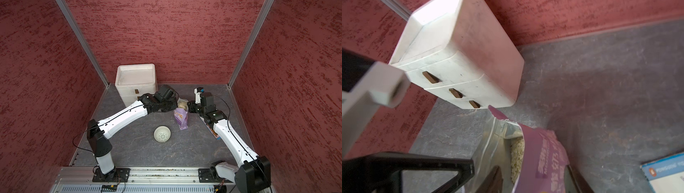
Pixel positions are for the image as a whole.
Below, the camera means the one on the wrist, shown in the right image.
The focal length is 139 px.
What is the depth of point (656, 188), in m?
0.23
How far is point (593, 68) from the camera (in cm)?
39.2
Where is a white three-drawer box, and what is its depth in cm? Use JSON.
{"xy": [465, 58], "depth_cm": 29.8}
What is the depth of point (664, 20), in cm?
36.4
